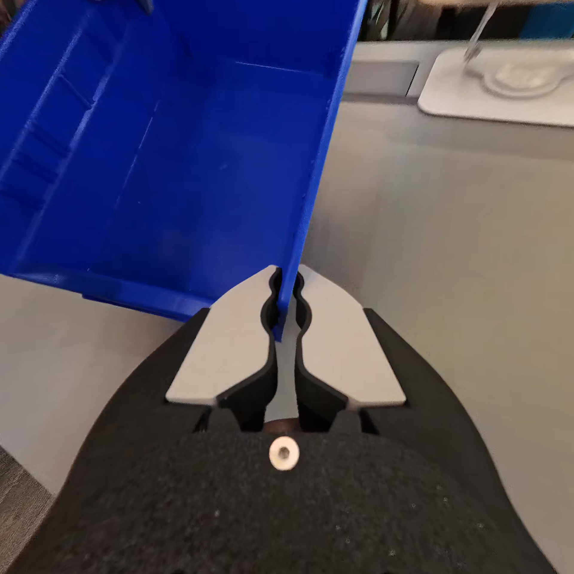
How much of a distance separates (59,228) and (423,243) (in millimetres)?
326

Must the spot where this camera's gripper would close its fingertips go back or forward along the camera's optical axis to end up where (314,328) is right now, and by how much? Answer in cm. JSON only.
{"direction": "back", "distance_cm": 5.8}

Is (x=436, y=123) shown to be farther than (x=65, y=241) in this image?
Yes

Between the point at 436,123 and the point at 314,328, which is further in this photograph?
the point at 436,123

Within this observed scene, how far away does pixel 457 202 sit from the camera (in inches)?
10.43

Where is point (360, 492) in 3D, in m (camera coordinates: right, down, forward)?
(0.013, 0.038, 0.044)

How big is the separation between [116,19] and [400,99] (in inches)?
13.90

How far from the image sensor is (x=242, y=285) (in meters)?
0.107

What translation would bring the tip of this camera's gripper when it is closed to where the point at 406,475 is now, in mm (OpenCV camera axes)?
(24, 46, -97)

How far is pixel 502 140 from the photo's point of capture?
0.292 metres

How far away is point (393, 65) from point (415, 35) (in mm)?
2072

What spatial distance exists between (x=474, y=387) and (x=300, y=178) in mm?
228

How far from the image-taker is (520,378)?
7.33 inches

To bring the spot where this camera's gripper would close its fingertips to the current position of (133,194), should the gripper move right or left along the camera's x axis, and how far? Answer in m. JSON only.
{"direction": "left", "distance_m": 0.145}

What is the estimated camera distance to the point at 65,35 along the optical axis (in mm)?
172

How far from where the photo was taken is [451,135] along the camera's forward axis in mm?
309

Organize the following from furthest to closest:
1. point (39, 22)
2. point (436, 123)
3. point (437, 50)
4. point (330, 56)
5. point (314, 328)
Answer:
point (437, 50)
point (436, 123)
point (330, 56)
point (39, 22)
point (314, 328)

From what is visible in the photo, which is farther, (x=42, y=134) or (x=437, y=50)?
(x=437, y=50)

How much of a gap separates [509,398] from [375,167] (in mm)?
273

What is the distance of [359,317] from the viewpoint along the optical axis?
0.090m

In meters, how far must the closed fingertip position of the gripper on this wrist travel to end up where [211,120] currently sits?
0.201

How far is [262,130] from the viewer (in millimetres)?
238

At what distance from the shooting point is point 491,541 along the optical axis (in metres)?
0.039

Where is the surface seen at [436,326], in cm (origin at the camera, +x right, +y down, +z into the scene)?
(13.3, 3.5, 21.3)

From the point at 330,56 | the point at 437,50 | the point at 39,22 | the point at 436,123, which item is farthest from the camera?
the point at 437,50

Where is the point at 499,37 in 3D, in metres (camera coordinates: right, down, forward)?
(0.909, -1.067, 1.031)

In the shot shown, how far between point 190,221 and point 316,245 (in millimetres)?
133
